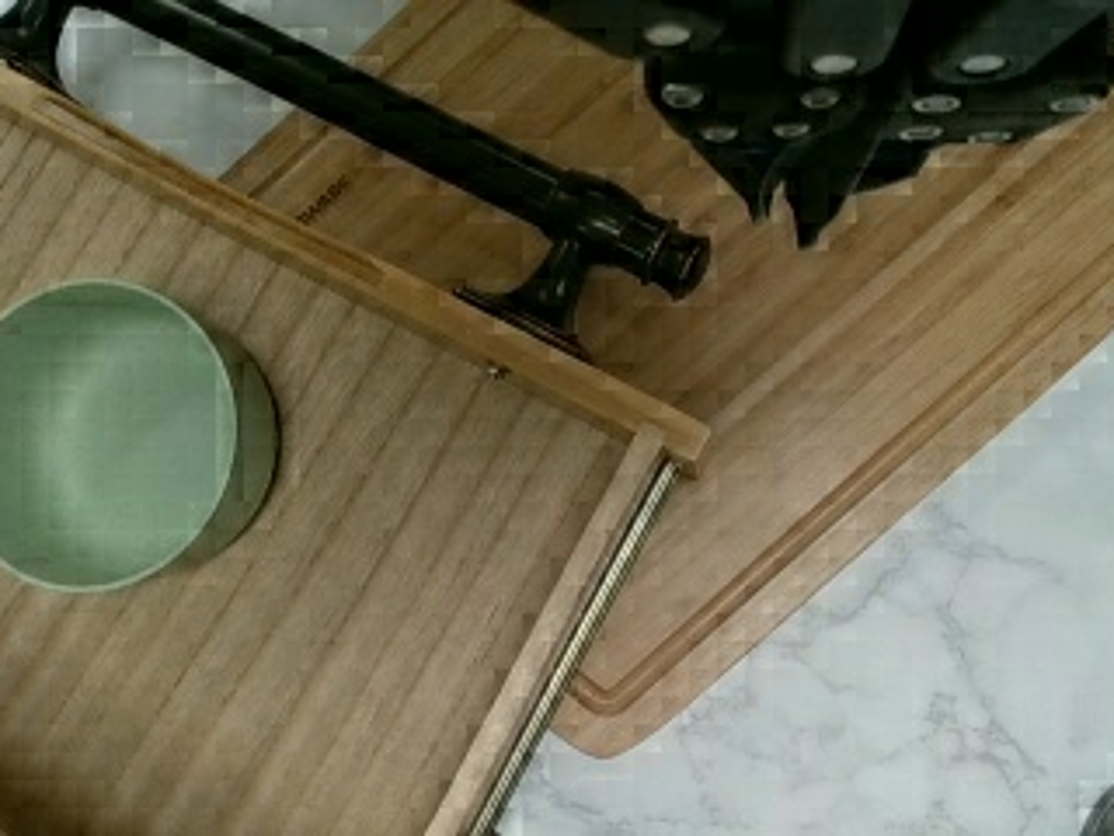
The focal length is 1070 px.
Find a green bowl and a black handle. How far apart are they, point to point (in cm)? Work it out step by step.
Green bowl: at (102, 430), depth ~ 43.2 cm
Black handle: at (402, 148), depth ~ 38.5 cm
Gap in the image plane ~ 16.4 cm
Depth gap = 43.2 - 38.5 = 4.7 cm
Total distance = sqrt(gap in the image plane**2 + depth gap**2) = sqrt(16.4**2 + 4.7**2) = 17.1 cm
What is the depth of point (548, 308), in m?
0.357
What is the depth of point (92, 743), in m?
0.426
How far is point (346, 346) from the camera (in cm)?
43.2
